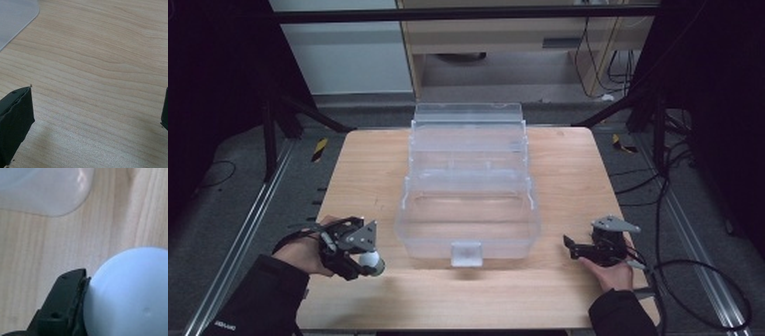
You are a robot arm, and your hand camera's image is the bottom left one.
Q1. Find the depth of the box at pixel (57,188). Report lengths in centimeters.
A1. 22.0

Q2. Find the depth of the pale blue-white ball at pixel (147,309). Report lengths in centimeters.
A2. 8.4

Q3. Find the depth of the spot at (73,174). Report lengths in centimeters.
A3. 21.9

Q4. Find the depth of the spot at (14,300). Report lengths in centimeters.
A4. 22.3

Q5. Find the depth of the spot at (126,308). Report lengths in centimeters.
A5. 8.5

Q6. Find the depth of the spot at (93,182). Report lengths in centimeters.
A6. 21.6

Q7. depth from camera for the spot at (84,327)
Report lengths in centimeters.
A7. 8.9

